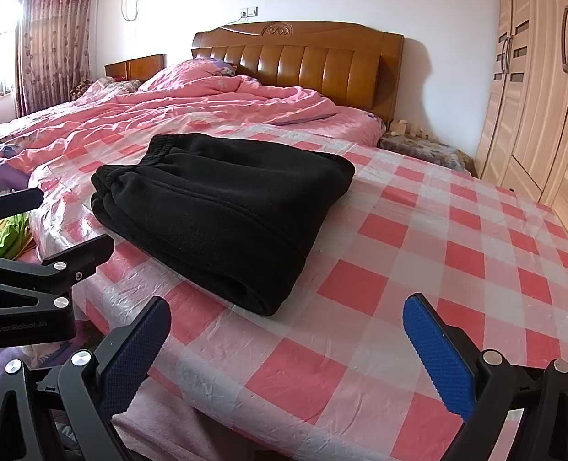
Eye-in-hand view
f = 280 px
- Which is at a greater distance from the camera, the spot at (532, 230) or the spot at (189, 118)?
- The spot at (189, 118)
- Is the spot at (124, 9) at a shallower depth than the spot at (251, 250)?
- No
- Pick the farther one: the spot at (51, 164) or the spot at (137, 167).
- The spot at (51, 164)
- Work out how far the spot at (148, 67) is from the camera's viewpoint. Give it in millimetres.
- About 2550 millimetres
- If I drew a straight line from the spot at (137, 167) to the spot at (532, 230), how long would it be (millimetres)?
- About 625 millimetres
